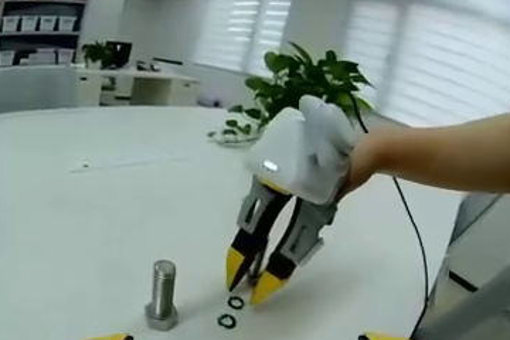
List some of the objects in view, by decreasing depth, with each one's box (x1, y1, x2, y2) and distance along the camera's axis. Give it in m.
- white storage bin: [57, 48, 74, 65]; 3.511 m
- white storage bin: [57, 16, 76, 33]; 3.228 m
- black computer monitor: [103, 41, 132, 69]; 2.852 m
- green potted plant: [81, 41, 110, 68]; 2.641 m
- green potted plant: [208, 42, 373, 143]; 0.834 m

